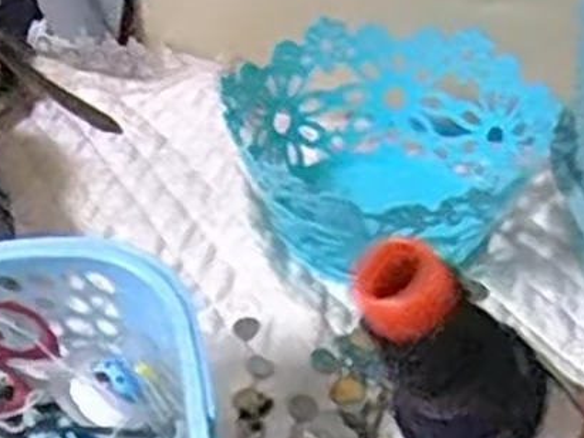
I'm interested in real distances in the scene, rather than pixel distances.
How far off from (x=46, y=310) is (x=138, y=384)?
0.250 feet

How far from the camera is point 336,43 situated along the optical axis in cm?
87.7

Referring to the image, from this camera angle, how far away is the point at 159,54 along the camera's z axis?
1.038 metres

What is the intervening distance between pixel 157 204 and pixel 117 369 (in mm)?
298

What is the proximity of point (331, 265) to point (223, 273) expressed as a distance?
86mm

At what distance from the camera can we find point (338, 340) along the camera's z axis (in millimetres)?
741

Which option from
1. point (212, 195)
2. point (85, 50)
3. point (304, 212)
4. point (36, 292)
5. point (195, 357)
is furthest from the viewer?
point (85, 50)

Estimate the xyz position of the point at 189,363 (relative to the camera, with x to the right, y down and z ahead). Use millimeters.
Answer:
(-51, 72, 538)

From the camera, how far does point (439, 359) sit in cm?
27.1

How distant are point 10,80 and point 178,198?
222mm

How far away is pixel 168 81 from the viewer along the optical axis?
3.229ft

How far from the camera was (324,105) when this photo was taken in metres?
0.867

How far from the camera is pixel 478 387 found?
273 mm

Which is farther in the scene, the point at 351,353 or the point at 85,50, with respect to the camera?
the point at 85,50

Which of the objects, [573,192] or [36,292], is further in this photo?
[573,192]

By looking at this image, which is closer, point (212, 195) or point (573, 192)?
point (573, 192)

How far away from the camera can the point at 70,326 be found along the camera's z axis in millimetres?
616

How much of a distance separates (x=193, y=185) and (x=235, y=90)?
0.116m

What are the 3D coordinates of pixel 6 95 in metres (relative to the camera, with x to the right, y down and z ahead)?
(-0.267, -0.114, 0.978)

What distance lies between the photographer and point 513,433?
276mm

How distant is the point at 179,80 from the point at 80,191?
6.49 inches

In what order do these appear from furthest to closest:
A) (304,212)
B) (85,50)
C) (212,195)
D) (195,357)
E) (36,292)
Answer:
(85,50), (212,195), (304,212), (36,292), (195,357)

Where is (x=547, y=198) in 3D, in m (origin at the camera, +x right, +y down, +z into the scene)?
(0.200, -0.017, 0.855)
